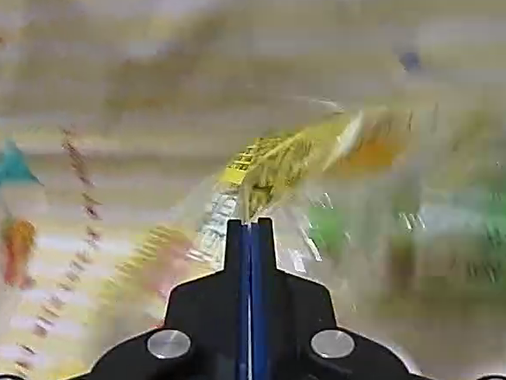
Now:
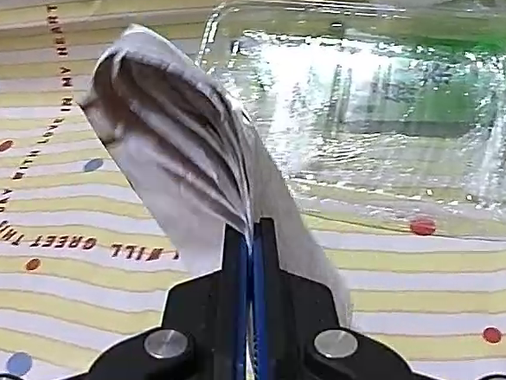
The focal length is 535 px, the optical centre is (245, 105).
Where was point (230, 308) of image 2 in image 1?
on the gripper
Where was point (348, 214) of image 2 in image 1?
out of view
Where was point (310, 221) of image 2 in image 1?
out of view
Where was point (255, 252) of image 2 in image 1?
on the gripper
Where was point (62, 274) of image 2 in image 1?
out of view
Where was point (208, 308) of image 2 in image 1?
on the gripper
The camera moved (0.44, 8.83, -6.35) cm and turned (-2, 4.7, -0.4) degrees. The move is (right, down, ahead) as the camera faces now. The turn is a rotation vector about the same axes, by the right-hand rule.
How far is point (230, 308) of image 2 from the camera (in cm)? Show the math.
Same point in image 1: it moves with the camera, so can't triangulate
Depth by eye ≈ 9.2 cm
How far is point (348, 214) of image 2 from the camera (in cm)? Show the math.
Same point in image 1: out of view, so can't triangulate
Depth by eye ≈ 30.0 cm
